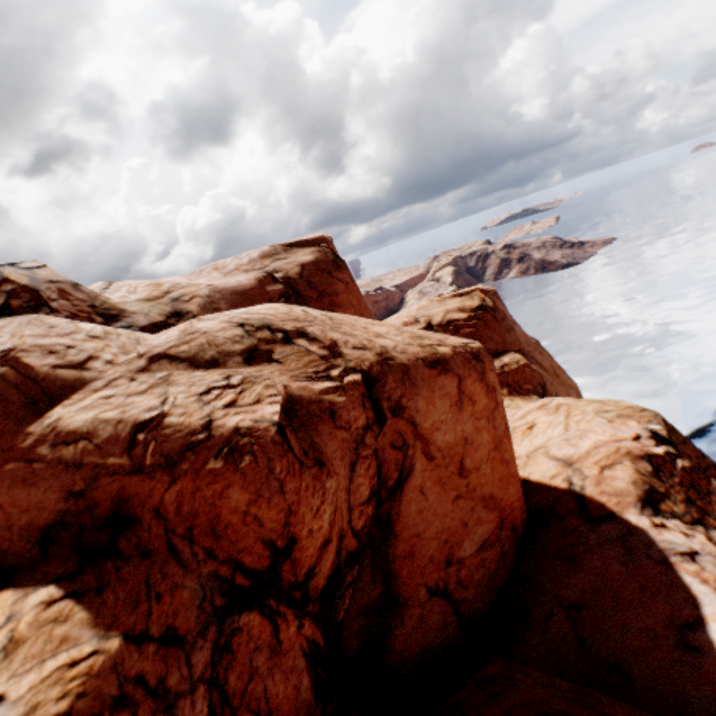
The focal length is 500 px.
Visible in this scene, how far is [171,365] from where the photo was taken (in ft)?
47.9

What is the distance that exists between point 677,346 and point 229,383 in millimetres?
68032

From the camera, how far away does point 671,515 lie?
766 inches

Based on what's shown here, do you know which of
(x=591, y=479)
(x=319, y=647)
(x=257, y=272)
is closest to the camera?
(x=319, y=647)

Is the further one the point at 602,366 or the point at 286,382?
the point at 602,366

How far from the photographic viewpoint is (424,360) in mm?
18480

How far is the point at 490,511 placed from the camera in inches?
746

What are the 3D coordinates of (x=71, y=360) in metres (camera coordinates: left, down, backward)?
(8.21, 0.03, -13.83)

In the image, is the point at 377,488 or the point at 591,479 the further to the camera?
the point at 591,479

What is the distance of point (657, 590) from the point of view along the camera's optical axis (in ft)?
55.8

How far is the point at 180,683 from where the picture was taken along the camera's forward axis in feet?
32.2

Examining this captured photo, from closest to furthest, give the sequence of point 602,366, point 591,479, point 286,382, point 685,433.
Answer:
point 286,382
point 591,479
point 685,433
point 602,366

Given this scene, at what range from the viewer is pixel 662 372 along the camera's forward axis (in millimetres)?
60918

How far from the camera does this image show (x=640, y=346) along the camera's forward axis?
229 ft

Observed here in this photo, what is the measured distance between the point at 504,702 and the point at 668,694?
18.6ft

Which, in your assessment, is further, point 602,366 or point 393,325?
point 602,366

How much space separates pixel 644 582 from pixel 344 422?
446 inches

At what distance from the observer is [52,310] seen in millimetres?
16151

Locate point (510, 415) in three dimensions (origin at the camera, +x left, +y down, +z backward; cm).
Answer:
(-861, 311, -2980)

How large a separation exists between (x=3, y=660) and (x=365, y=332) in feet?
45.7

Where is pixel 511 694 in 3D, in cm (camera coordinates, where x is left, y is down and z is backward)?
(-360, 794, -1311)

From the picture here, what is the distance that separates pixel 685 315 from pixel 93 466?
271ft

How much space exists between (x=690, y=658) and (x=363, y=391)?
11.5 metres
